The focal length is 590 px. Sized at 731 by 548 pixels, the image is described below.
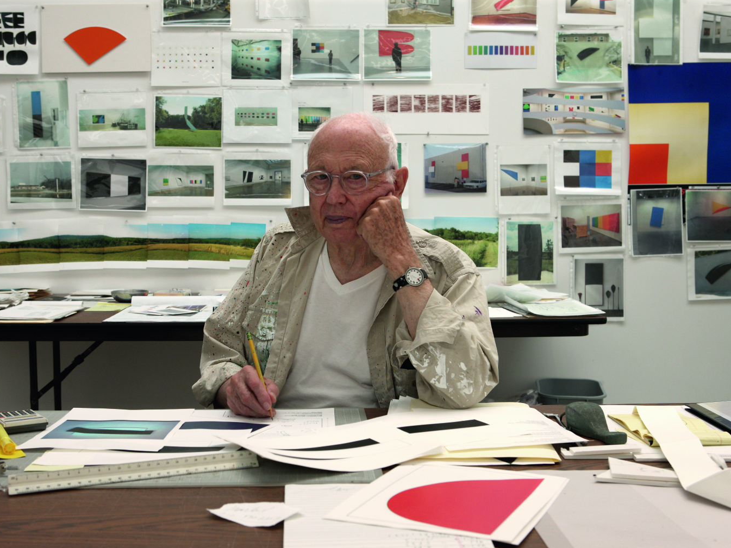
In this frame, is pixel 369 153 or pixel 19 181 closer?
pixel 369 153

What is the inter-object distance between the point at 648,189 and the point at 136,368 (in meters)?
2.47

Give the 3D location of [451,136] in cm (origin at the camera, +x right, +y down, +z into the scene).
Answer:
(38, -61, 263)

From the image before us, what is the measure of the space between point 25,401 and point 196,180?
1.28 meters

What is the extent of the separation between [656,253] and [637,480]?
217 centimetres

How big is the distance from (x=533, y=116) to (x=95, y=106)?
1.94 m

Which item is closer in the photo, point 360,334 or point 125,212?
point 360,334

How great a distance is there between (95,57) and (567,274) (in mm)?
2304

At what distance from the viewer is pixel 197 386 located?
122 centimetres

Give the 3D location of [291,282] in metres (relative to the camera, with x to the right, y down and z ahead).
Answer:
(-0.18, 0.02, 1.39)

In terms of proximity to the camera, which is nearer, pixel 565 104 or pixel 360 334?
pixel 360 334

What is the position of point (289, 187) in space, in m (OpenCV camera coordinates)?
(-0.34, -0.39, 2.61)

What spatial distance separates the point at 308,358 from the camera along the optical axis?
1362mm

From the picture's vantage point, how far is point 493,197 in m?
2.66

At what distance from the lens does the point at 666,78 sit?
2.65 metres

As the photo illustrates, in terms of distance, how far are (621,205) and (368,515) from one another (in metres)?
2.39

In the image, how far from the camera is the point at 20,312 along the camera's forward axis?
208 cm

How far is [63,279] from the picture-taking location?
8.52ft

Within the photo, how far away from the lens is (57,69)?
98.9 inches

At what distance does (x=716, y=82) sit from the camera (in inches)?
105

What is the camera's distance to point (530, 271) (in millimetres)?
2677
